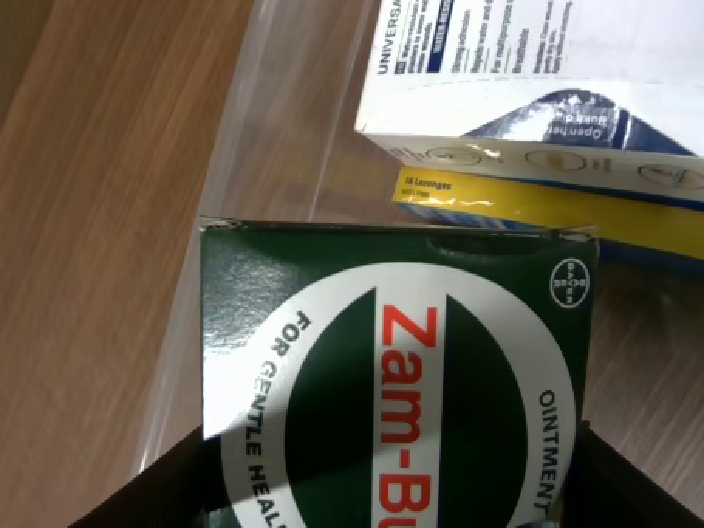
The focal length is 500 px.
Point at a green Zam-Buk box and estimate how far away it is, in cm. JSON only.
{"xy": [398, 335], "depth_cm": 7.1}
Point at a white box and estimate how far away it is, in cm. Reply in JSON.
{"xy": [686, 92], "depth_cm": 9.4}
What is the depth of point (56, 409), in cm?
29.1
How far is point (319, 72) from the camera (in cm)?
23.1
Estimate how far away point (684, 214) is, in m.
0.122
